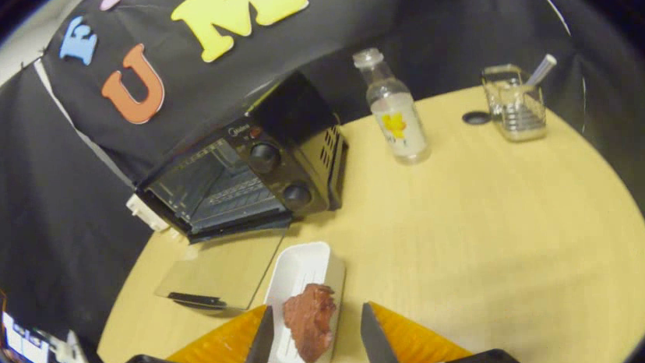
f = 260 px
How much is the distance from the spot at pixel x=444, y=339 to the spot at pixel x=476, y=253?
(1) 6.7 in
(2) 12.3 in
(1)
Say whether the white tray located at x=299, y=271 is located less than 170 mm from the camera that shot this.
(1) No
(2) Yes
(1)
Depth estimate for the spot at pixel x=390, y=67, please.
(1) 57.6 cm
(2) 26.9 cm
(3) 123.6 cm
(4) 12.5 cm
(1)
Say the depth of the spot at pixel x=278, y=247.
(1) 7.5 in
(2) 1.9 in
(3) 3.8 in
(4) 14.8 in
(4)
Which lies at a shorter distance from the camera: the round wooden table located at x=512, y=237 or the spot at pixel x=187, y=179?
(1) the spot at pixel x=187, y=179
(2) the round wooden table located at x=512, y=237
(2)
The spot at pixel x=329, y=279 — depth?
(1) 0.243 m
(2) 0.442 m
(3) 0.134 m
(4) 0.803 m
(1)
